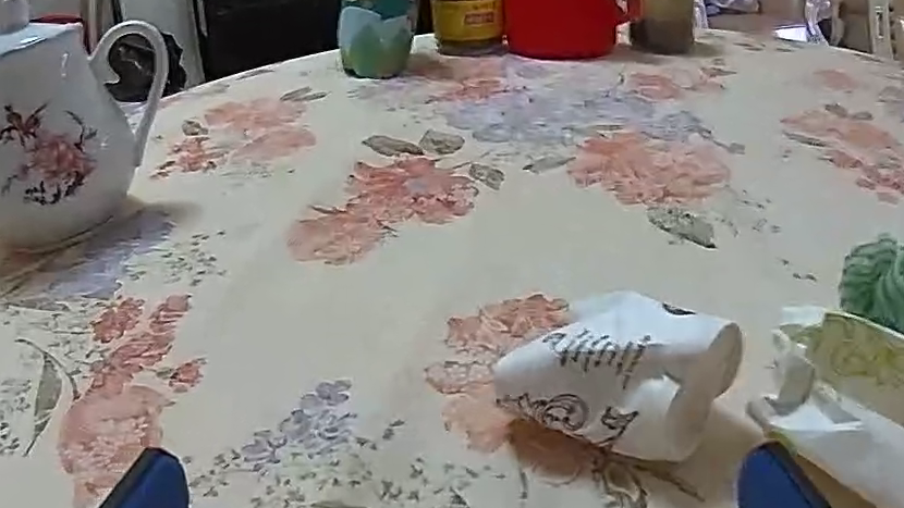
If you cropped rows off the top of the photo one at a time, which of the green wad or the white flowered teapot would disappear first? Answer: the white flowered teapot
Suppose the picture is shown in a mirror. Does the white flowered teapot then appear on the right? Answer: yes
Scanning the image left to right, which of the green wad or the white flowered teapot would the arm reach last? Answer: the green wad
